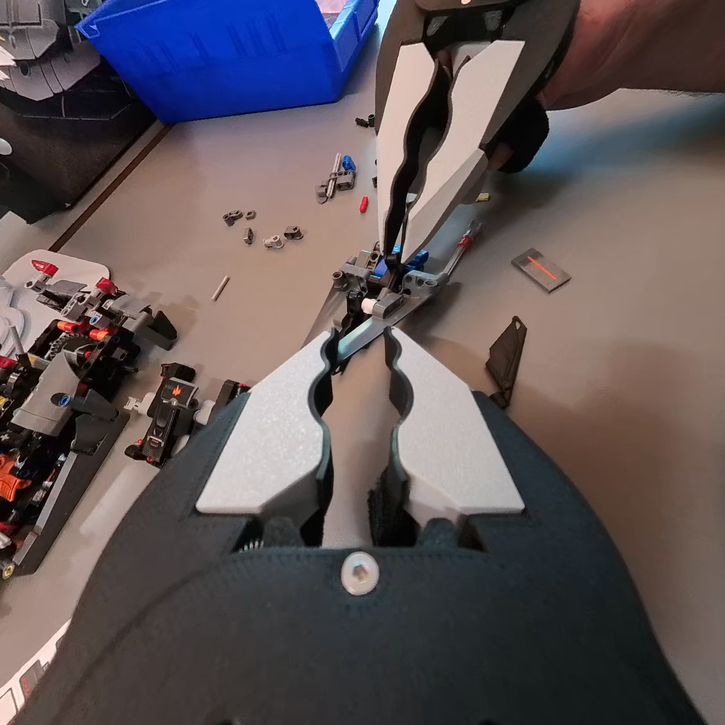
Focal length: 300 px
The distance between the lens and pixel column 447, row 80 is 15.8 cm.
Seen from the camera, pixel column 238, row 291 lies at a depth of 24.7 cm.
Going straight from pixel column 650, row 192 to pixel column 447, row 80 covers 15.2 cm.
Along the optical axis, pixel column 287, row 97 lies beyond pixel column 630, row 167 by 13.5 cm.
